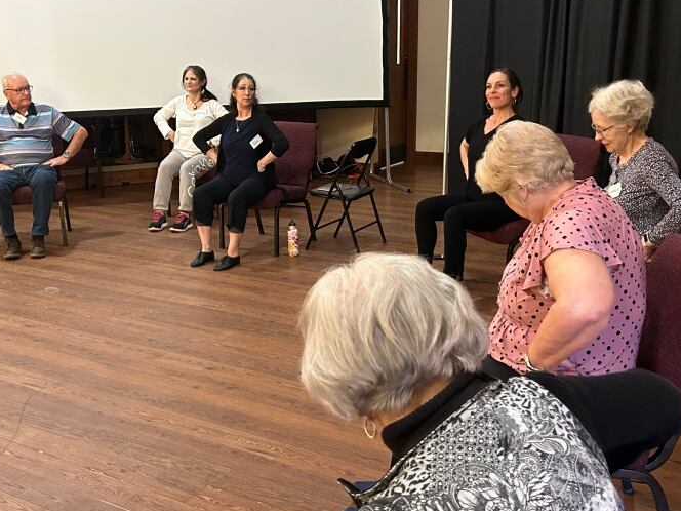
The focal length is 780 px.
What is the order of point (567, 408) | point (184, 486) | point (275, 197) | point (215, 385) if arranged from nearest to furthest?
point (567, 408)
point (184, 486)
point (215, 385)
point (275, 197)

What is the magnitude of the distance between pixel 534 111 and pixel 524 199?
367cm

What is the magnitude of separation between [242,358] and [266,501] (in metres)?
1.18

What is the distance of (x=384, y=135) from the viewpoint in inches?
354

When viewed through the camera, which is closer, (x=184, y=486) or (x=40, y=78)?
(x=184, y=486)

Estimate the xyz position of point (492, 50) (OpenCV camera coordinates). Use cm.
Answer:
(113, -152, 584)

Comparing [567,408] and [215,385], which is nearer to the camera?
[567,408]

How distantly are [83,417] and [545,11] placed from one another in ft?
13.8

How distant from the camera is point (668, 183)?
10.6ft

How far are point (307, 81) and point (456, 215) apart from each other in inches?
140

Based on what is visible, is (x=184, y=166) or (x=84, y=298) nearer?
(x=84, y=298)

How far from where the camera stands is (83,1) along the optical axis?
21.5ft

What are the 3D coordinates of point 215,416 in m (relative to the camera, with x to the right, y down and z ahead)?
(-0.47, 0.61, 2.93)

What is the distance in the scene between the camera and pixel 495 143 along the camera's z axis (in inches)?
85.8

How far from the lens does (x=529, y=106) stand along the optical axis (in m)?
5.67

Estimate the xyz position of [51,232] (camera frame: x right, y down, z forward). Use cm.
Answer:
(-225, -18, 601)

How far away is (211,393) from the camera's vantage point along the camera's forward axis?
10.3ft

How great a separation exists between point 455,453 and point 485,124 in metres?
3.85

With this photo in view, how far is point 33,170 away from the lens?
550 centimetres

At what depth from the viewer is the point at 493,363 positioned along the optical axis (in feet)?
7.10

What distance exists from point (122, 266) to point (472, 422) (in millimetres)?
4252

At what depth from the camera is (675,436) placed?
1.90 meters

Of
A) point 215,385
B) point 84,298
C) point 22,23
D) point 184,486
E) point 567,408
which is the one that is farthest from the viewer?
point 22,23
